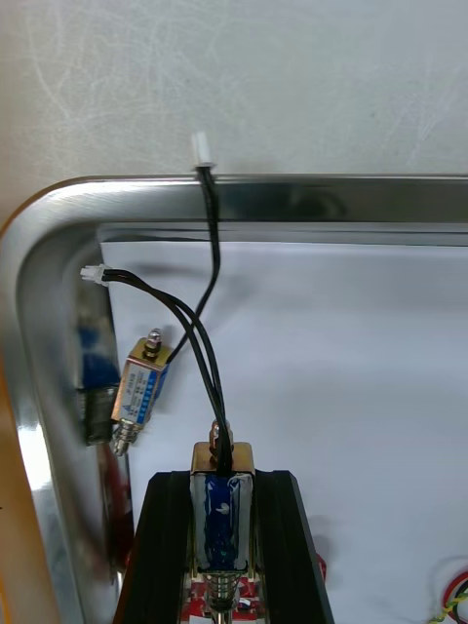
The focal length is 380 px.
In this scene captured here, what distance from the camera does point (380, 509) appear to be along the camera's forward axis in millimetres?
169

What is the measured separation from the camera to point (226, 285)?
0.455 feet

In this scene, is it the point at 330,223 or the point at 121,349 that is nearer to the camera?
the point at 330,223

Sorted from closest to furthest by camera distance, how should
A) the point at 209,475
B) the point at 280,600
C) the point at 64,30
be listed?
the point at 280,600 → the point at 209,475 → the point at 64,30

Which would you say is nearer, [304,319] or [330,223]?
[330,223]

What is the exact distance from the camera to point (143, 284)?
135 mm

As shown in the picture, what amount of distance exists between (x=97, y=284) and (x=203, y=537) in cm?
8.7

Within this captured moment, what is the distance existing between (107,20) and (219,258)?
0.081m

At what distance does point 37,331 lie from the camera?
12.4cm

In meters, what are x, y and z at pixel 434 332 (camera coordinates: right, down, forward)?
(0.078, 0.011, 0.141)

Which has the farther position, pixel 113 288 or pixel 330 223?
pixel 113 288

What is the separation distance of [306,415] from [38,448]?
10.1 centimetres

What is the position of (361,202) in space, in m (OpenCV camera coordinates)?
(0.036, -0.026, 0.101)

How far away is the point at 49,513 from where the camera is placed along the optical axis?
5.77 inches

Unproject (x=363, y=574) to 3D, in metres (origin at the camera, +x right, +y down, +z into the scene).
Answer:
(0.067, 0.132, 0.184)

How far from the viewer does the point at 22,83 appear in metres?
0.122

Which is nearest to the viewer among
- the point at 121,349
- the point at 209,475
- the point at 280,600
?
the point at 280,600

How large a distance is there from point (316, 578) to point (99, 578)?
0.143 m

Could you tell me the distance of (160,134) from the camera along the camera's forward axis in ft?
0.410

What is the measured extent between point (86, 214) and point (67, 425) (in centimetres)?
7.9

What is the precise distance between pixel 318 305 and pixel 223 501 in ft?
0.246

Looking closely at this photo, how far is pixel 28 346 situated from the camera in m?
0.124

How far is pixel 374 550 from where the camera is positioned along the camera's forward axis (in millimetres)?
178
